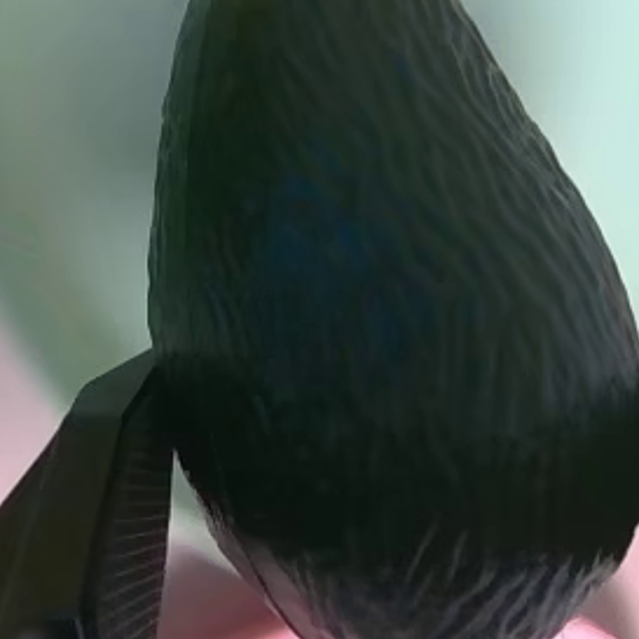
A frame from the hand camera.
longest side of the dark green avocado at pixel (387, 394):
7.7 centimetres
object width the dark green avocado at pixel (387, 394):
5.0 centimetres
